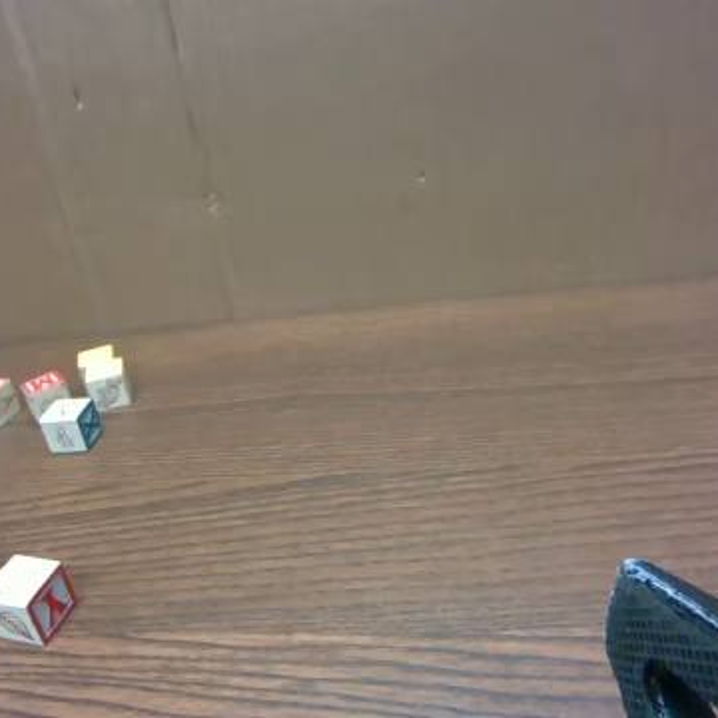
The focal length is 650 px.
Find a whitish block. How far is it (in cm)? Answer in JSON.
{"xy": [28, 595], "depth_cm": 31.6}
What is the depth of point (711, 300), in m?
0.530
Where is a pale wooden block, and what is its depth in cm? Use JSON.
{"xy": [68, 421], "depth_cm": 46.7}
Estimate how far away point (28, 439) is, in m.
0.509
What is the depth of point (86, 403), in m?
0.480
